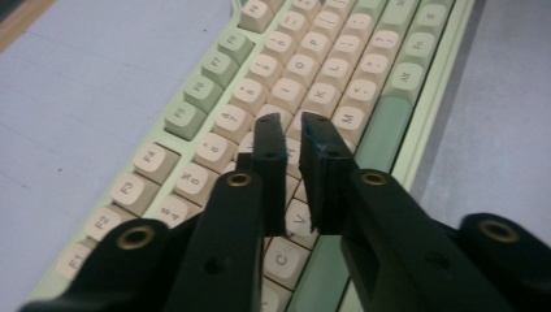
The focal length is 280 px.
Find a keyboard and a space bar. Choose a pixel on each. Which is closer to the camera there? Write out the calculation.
Keyboard: at (347, 60), depth ~ 16.2 cm
Space bar: at (320, 289), depth ~ 11.4 cm
Compare the depths: 11.4 < 16.2
Answer: space bar
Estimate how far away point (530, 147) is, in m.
0.149
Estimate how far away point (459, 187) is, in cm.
14.7
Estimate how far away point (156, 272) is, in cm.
5.4
